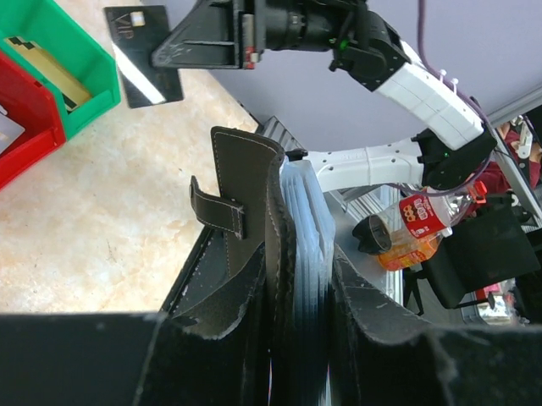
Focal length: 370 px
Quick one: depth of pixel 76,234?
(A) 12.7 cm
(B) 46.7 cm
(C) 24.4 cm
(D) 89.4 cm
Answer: B
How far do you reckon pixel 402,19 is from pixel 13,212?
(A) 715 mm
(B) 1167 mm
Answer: A
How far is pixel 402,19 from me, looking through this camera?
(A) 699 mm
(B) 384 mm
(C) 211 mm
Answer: A
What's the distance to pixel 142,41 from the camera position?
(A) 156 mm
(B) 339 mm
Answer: B
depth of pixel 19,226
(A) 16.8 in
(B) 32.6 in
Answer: A
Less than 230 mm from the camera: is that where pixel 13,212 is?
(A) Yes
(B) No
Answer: B
